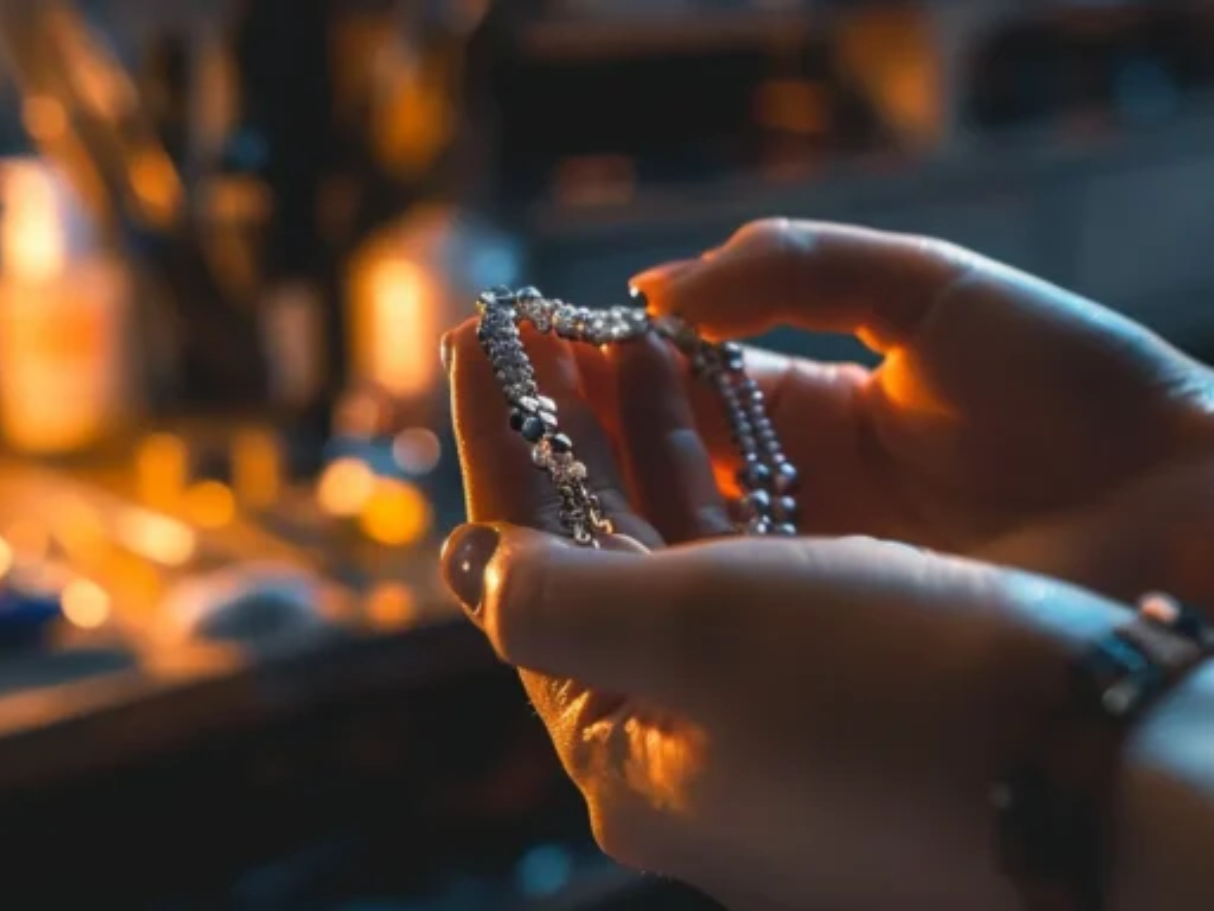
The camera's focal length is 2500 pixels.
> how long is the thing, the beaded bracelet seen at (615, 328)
71 mm
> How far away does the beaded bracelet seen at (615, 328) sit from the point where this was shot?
506 mm
